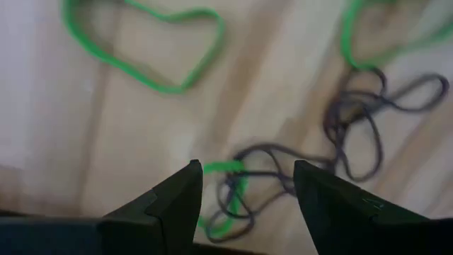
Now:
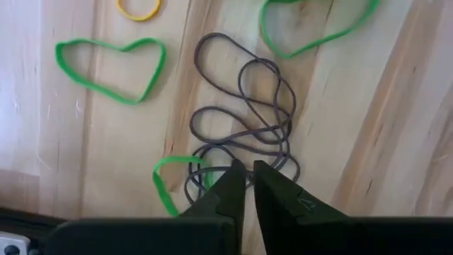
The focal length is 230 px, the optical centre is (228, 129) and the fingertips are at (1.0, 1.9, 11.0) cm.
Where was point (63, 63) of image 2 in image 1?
[72, 23]
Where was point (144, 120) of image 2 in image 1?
[179, 112]
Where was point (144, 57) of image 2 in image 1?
[195, 32]
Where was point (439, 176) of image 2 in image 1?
out of view
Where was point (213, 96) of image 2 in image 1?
[270, 93]
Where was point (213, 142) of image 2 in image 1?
[256, 144]
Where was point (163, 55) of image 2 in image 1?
[221, 34]
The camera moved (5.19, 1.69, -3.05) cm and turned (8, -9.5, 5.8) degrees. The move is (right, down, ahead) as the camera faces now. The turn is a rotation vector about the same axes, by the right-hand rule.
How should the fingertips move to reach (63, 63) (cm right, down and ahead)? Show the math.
Same point in image 1: (72, 23)
Lens distortion: small
Without the rotation = (72, 23) rotated by (-8, 9.5, -5.8) degrees = (121, 79)
Disparity in x = 121 - 63 = 58 px
Pixels from centre = 121 - 228 = -107 px
Depth = (focal length * move right - pixels from centre * move ahead) / disparity = (230 * 5.19 - (-107) * (-3.05)) / 58 = (1193.7 - 326.35) / 58 = 867.35 / 58 = 15.0 cm
Right of the camera ~ -10.9 cm
Down from the camera ~ -4.4 cm
From the fingertips = (right, down, depth) - fingertips = (-10.9, -4.4, 15.0) - (1.0, 1.9, 11.0) = (-11.9, -6.3, 4.0) cm
Between the fingers? no
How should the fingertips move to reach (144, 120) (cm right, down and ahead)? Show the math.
Same point in image 1: (179, 112)
Lens distortion: small
Without the rotation = (179, 112) rotated by (-8, 9.5, -5.8) degrees = (218, 147)
Disparity in x = 218 - 144 = 74 px
Pixels from centre = 218 - 228 = -10 px
Depth = (focal length * move right - pixels from centre * move ahead) / disparity = (230 * 5.19 - (-10) * (-3.05)) / 74 = (1193.7 - 30.5) / 74 = 1163.2 / 74 = 15.7 cm
Right of the camera = (x - centre x) * depth / focal length = (144 - 228) * 15.7 / 230 = -5.7 cm
Down from the camera = (y - centre y) * depth / focal length = (120 - 129) * 15.7 / 230 = -0.6 cm
From the fingertips = (right, down, depth) - fingertips = (-5.7, -0.6, 15.7) - (1.0, 1.9, 11.0) = (-6.7, -2.5, 4.7) cm
Between the fingers? no
